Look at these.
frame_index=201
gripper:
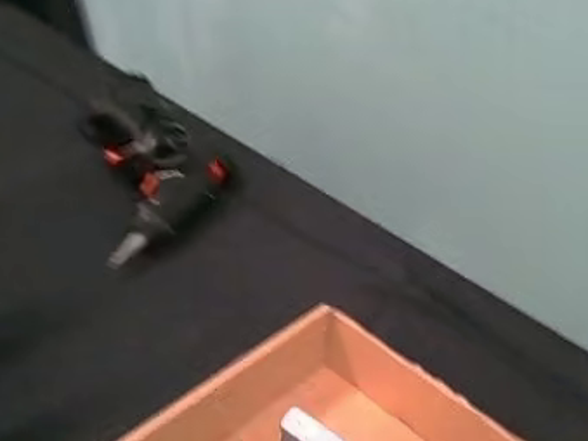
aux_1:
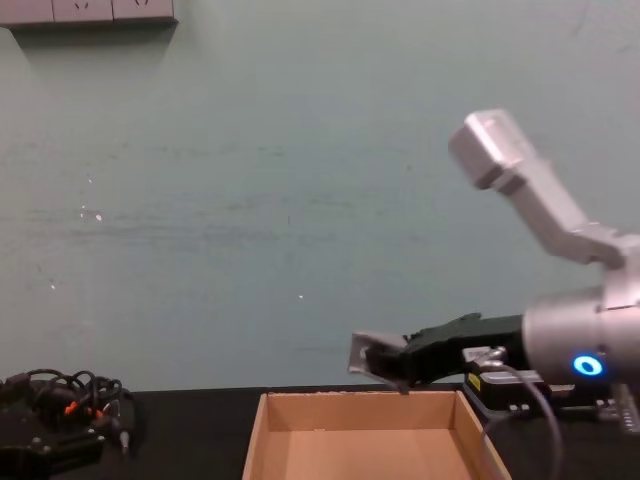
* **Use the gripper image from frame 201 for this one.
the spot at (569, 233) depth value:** 0.655 m.
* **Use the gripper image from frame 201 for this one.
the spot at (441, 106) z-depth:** 0.708 m.
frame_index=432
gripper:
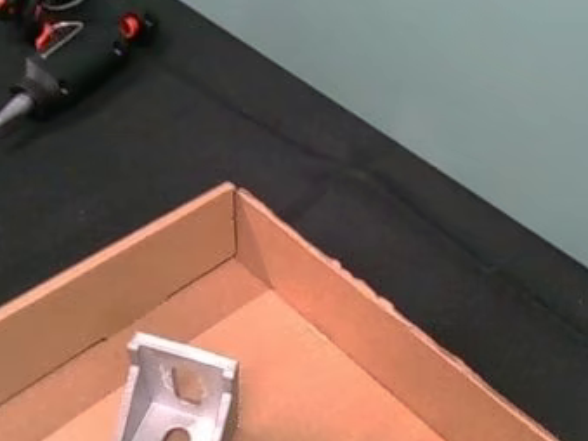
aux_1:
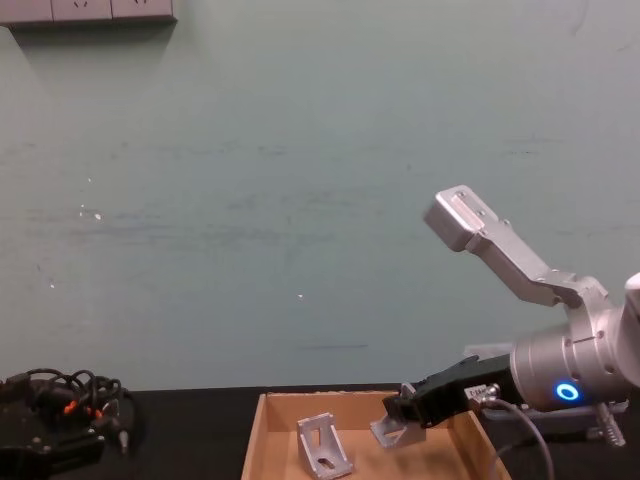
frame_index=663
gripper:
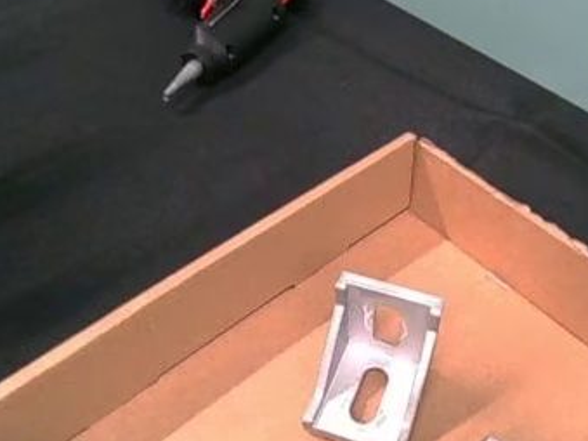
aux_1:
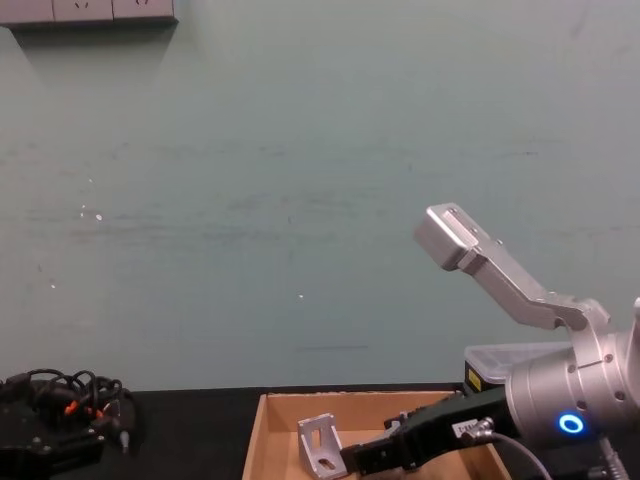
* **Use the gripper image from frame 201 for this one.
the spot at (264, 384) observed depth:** 0.325 m.
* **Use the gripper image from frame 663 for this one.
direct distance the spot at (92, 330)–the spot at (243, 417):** 0.060 m.
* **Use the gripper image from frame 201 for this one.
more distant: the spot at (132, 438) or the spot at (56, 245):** The spot at (56, 245).
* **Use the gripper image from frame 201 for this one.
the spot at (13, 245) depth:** 0.419 m.
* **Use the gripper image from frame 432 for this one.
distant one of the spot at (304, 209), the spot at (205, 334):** The spot at (304, 209).
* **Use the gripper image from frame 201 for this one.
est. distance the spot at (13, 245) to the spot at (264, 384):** 0.193 m.
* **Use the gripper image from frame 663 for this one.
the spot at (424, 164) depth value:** 0.276 m.
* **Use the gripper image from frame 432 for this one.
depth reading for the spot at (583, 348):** 0.276 m.
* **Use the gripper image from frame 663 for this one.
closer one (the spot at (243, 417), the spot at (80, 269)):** The spot at (243, 417).
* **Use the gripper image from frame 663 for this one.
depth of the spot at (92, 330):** 0.220 m.
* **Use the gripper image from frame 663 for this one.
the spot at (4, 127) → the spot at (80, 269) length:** 0.107 m.
